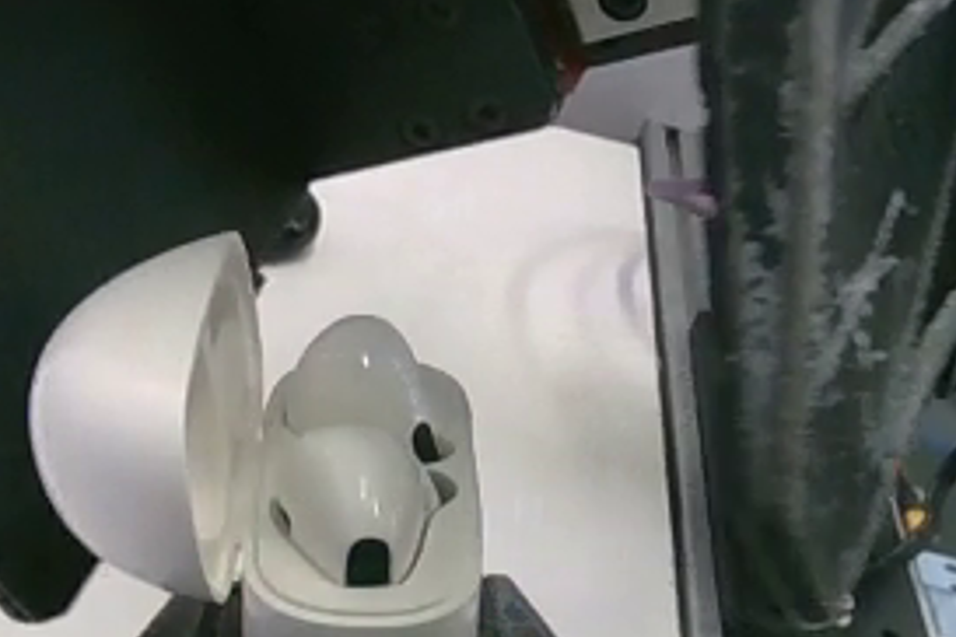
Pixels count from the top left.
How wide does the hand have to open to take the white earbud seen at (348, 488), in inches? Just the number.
0.6
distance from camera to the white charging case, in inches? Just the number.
4.4
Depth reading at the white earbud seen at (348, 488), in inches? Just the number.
4.5
